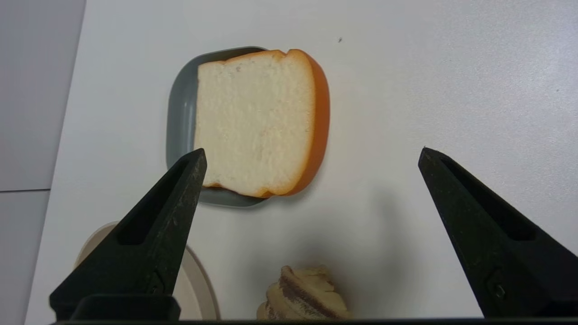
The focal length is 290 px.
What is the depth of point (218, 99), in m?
0.25
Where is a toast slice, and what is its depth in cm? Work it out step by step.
Location: (255, 119)
Edges: (261, 51), (261, 198)
Span in the image = 198 − 51 = 147 px
Real span ≈ 10.7 cm
Depth = focal length × real span / span in the image = 290 × 10.7 / 147 = 21.1 cm
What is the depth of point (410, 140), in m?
0.20
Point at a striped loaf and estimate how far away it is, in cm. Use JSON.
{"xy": [303, 293], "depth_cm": 20.1}
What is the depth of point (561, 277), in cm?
6.4
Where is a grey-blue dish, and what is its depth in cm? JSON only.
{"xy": [181, 112], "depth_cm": 28.4}
